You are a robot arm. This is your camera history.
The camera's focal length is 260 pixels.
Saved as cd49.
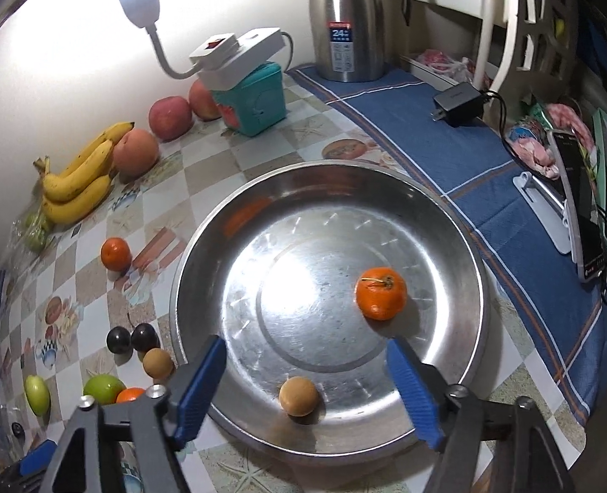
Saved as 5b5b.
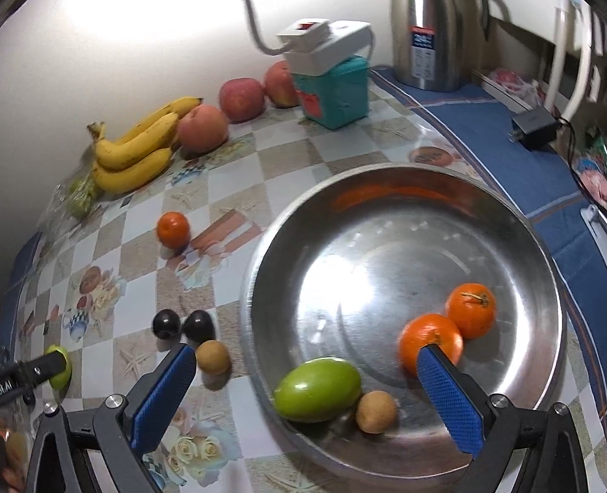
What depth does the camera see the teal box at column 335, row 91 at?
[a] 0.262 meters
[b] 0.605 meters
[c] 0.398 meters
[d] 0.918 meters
a
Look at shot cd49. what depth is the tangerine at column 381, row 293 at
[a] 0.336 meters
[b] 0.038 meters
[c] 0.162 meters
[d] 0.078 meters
c
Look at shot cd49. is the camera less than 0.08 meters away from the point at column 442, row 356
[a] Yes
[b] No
b
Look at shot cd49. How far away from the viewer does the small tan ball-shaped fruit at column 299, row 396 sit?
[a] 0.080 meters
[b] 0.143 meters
b
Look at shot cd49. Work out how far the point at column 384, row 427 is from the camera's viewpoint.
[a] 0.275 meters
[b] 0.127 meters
b
